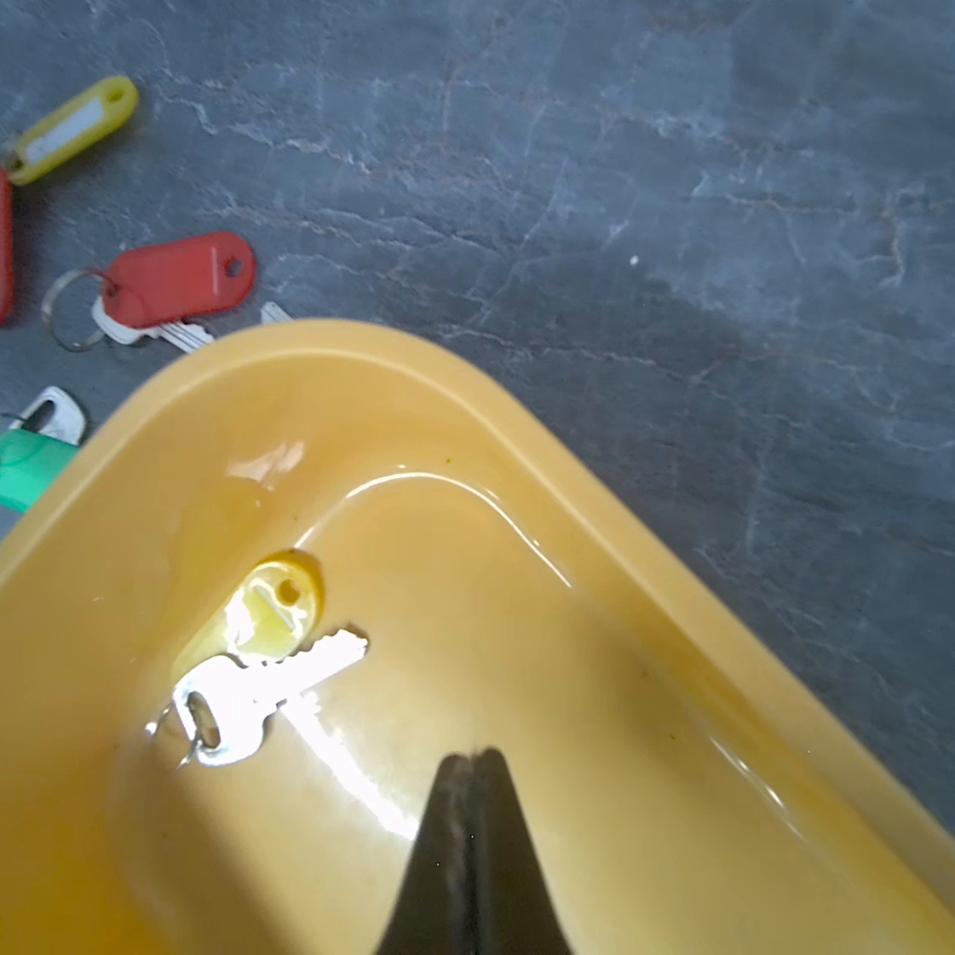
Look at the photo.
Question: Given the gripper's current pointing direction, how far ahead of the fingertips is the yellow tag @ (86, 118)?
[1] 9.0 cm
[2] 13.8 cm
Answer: 2

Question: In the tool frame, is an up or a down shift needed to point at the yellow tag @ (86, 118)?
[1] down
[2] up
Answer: 2

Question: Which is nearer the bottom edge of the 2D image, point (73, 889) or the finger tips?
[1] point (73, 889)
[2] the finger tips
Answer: 1

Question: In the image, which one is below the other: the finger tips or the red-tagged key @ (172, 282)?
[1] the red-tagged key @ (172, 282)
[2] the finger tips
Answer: 2

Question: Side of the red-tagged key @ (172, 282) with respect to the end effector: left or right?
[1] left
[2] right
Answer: 1

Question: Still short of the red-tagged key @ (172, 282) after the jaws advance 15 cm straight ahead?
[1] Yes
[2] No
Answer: 2

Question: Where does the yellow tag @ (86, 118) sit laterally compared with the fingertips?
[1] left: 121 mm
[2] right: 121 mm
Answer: 1

